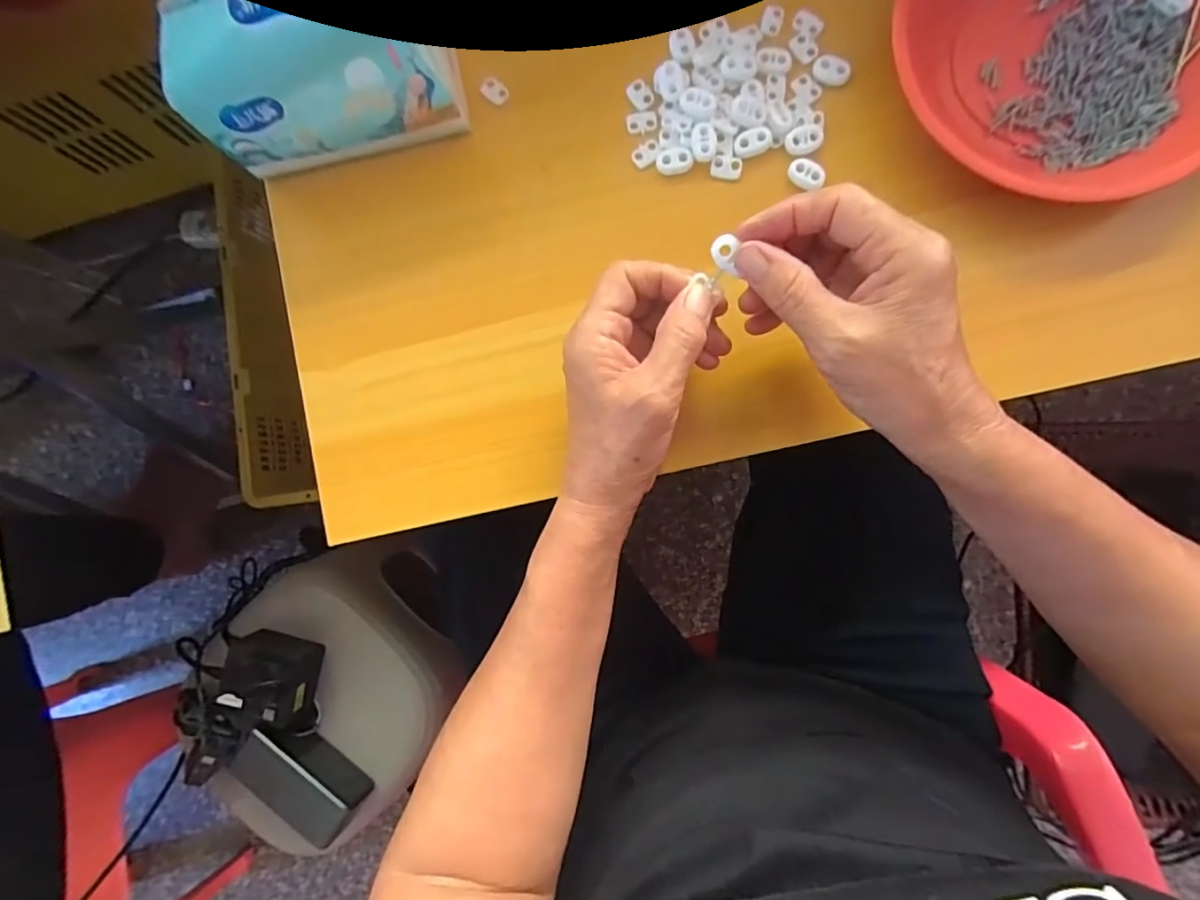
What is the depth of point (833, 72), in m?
0.324
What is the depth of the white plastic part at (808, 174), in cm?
32.2
